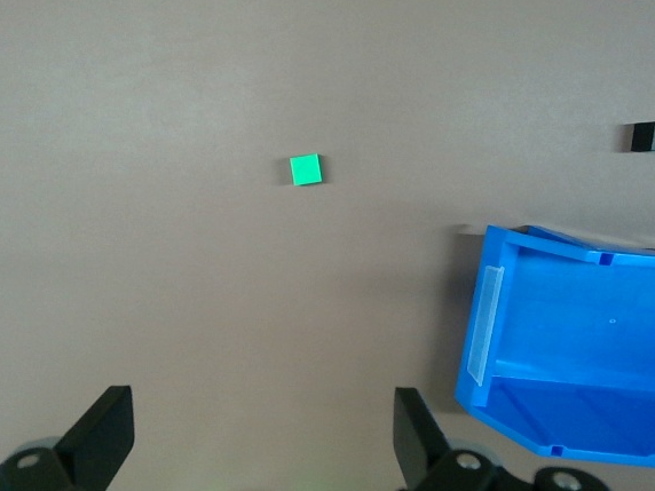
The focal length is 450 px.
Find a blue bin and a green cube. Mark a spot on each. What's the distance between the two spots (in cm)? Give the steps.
Blue bin: at (557, 370), depth ~ 58.7 cm
Green cube: at (305, 166), depth ~ 54.7 cm
Gap in the image plane ~ 42.8 cm
Depth gap = 58.7 - 54.7 = 4.0 cm
Total distance = sqrt(gap in the image plane**2 + depth gap**2) = sqrt(42.8**2 + 4.0**2) = 43.0 cm
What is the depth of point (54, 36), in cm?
54.6
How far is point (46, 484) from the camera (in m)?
0.094
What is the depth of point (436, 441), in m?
0.116
